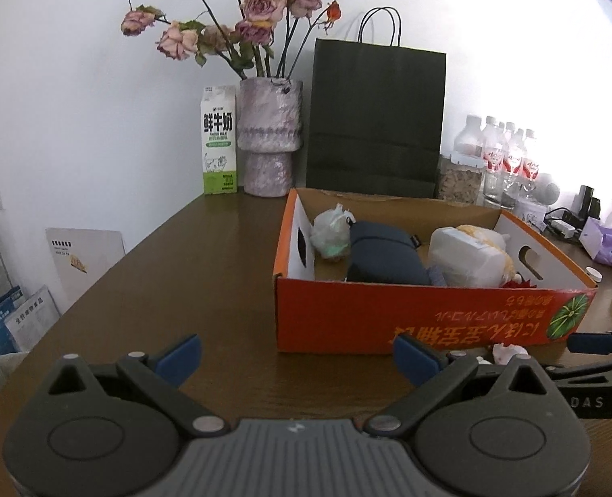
Pixel (412, 169) lies at roughly 0.540 meters from the camera.
The z-distance from the camera to pixel (210, 356) is 0.221 meters.
Of pixel (213, 31) and pixel (192, 463), nearest the camera position is pixel (192, 463).
In this image, pixel (128, 246) is behind pixel (229, 193) by roughly 0.207 meters.
